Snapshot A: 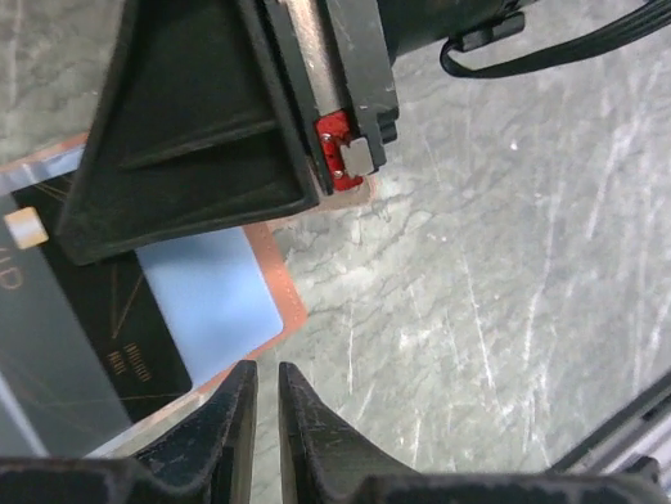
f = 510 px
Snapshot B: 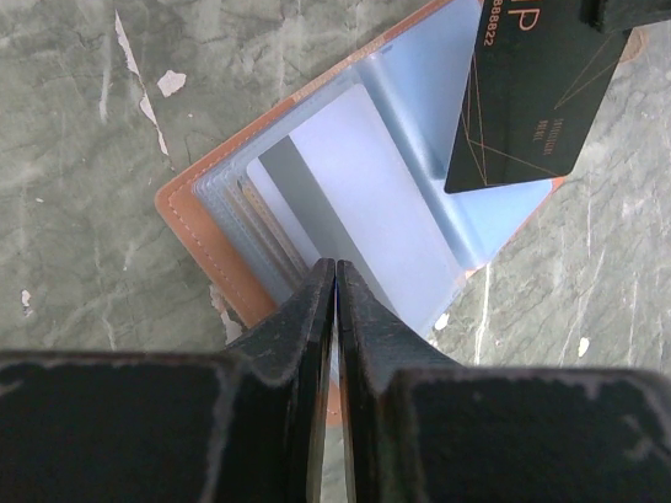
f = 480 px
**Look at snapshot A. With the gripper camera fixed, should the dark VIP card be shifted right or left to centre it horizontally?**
Right.

